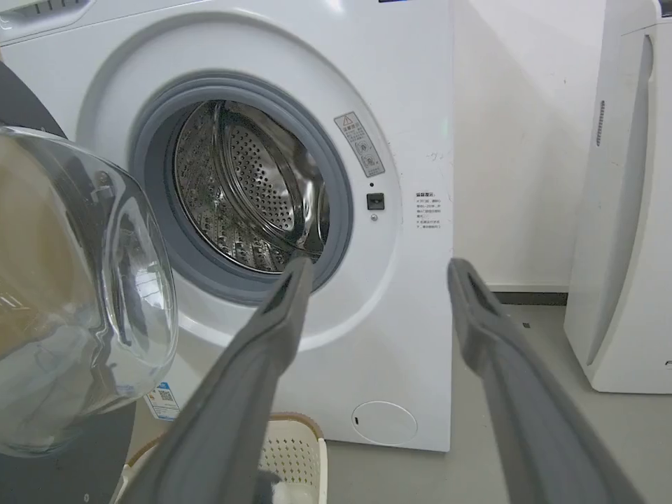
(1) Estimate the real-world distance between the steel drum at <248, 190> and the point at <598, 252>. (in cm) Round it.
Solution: Close to 80 centimetres.
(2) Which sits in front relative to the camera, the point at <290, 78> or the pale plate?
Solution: I don't see a pale plate.
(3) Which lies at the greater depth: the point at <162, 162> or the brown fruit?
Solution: I'd need a view that shows the brown fruit, and this one doesn't.
